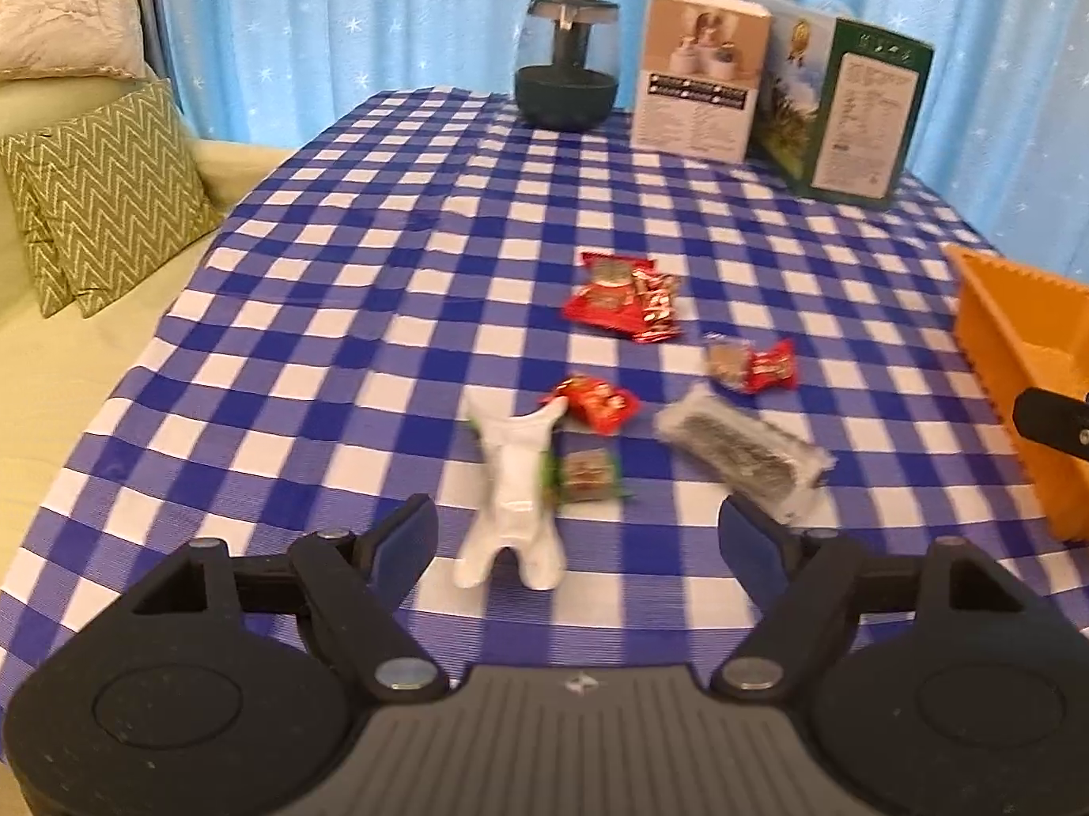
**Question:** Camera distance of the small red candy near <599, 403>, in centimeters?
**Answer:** 29.7 cm.

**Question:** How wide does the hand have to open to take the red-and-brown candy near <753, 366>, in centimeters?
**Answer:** 2.9 cm.

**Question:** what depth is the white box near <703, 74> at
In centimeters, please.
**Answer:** 57.6 cm.

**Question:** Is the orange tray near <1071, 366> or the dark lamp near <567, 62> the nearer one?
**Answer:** The orange tray.

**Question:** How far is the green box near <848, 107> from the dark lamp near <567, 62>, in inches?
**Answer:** 12.7 in.

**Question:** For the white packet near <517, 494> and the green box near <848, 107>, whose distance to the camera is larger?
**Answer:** The green box.

